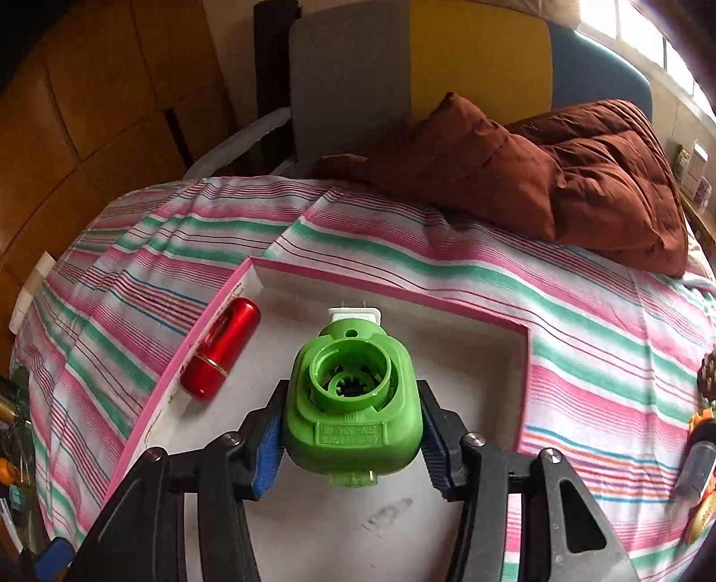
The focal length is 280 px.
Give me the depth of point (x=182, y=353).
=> Roughly 14.5 cm
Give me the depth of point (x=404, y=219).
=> Roughly 23.7 cm
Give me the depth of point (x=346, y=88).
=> Roughly 58.3 cm
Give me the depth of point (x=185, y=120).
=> Roughly 74.8 cm
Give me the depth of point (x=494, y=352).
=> Roughly 14.0 cm
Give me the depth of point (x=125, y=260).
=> Roughly 27.8 cm
